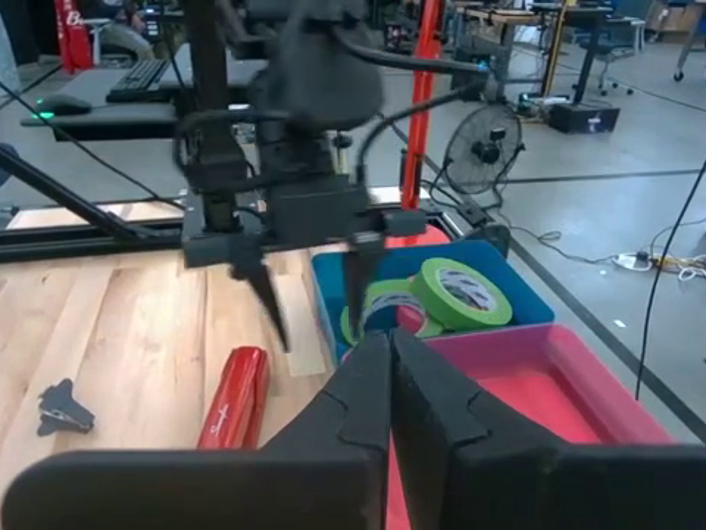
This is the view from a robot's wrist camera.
measured depth of the green tape rolls at 456,292: 57 cm
further back: the surface at 259,432 or the surface at 500,172: The surface at 500,172
foreground pick, the surface at 211,301 vs the surface at 628,195: The surface at 211,301
